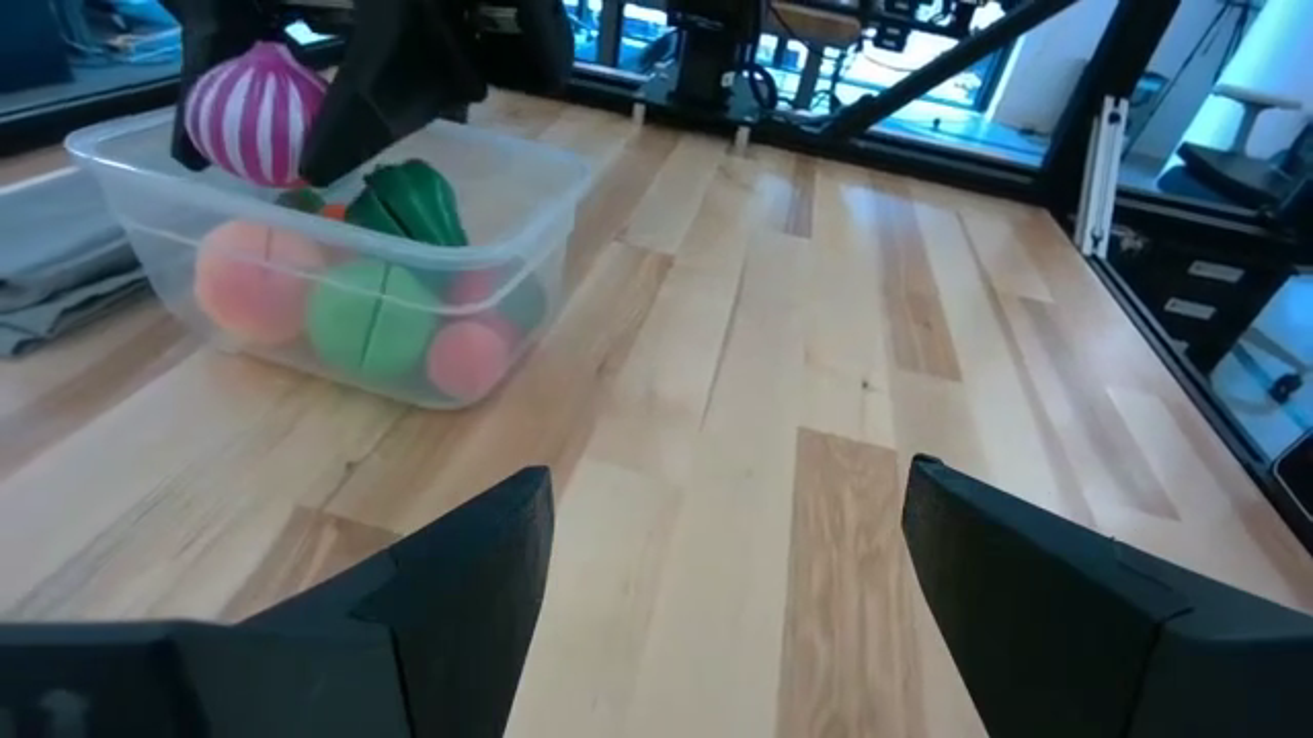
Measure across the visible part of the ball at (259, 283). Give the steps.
Physical size ~ 4.5 cm
Edge pixels: (196, 262), (305, 299)
Apparent size = sqrt((305 - 196)**2 + (299 - 262)**2) = 115 px
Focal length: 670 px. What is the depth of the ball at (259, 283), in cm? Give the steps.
Depth = focal length * physical size / apparent size = 670 * 4.5 / 115 = 26.2 cm
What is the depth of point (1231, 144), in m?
2.412
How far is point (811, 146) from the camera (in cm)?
67.0
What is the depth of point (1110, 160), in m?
0.581
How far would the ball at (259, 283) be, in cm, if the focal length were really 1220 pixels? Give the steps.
Depth = focal length * physical size / apparent size = 1220 * 4.5 / 115 = 47.7 cm
